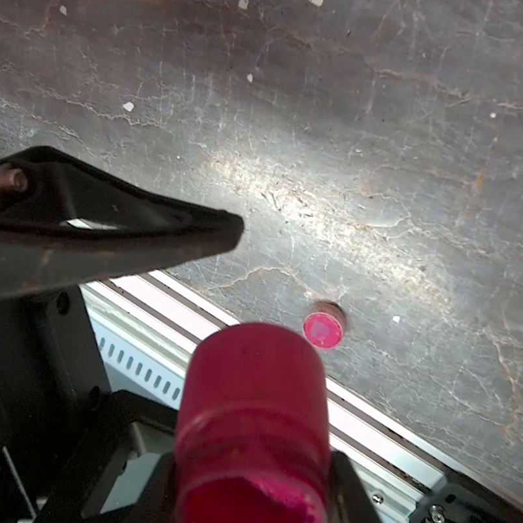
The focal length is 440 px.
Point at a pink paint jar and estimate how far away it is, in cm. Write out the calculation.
Pixel: (254, 433)
Edges: (175, 444), (329, 444)
Apparent size = 329 - 175 = 154 px
True size ~ 3.0 cm
Depth = focal length * true size / apparent size = 440 * 3.0 / 154 = 8.6 cm
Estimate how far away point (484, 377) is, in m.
0.33
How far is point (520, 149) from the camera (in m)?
0.27
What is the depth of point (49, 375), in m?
0.15
